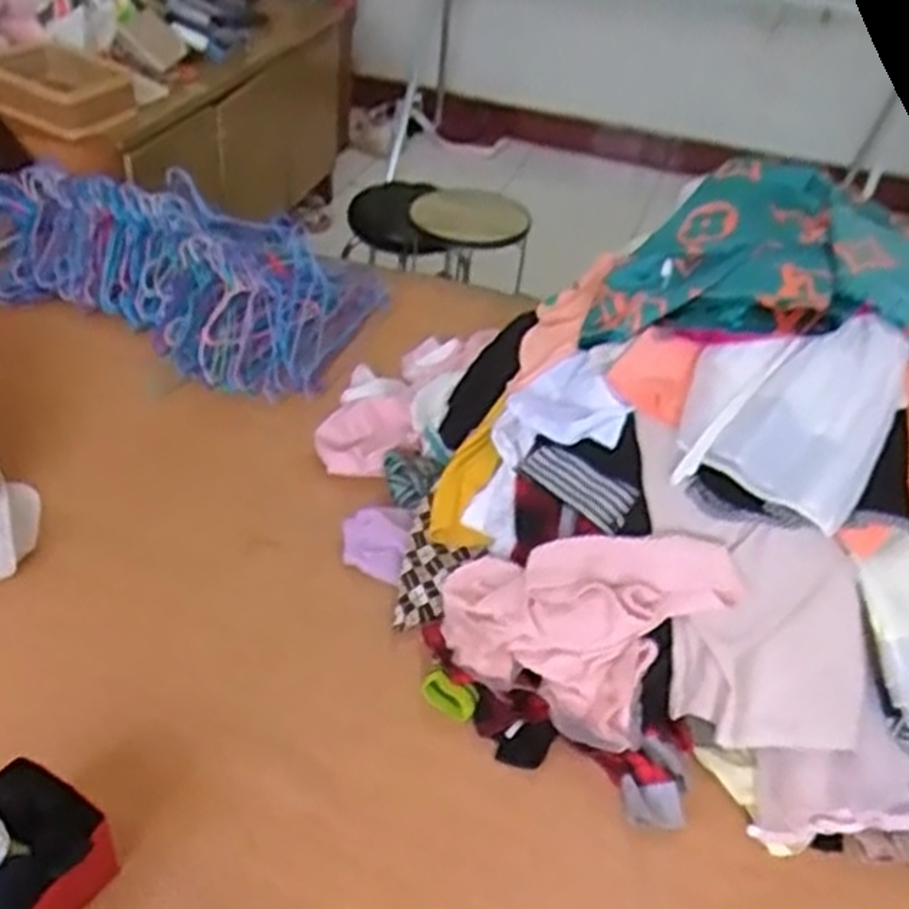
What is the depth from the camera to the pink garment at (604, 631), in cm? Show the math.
Opposite edges: (442, 594), (742, 594)
Real span across the view ≈ 35.2 cm
Span in pixels = 742 - 442 = 300 px
Focal length ≈ 940 px
Distance = focal length × real span / span in pixels = 940 × 35.2 / 300 = 110.3 cm
